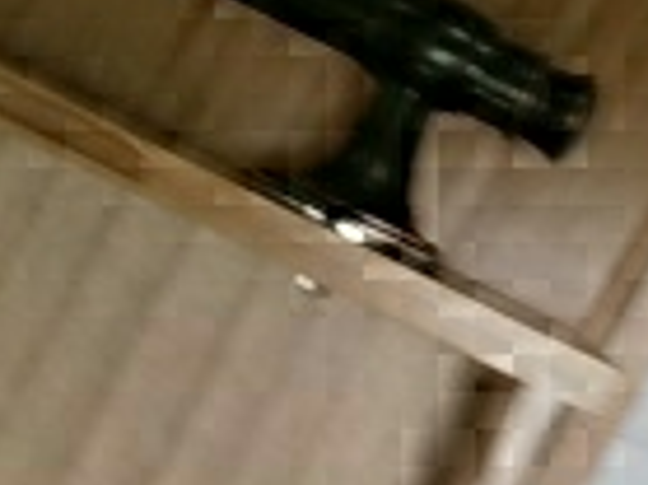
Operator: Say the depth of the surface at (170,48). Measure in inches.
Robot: Roughly 16.6 in
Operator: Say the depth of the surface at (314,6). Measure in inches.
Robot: Roughly 14.0 in
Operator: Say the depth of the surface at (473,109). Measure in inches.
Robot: Roughly 13.8 in
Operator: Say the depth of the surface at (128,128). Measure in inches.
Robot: Roughly 13.1 in
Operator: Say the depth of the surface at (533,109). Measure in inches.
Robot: Roughly 13.6 in
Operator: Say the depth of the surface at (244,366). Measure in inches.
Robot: Roughly 16.3 in
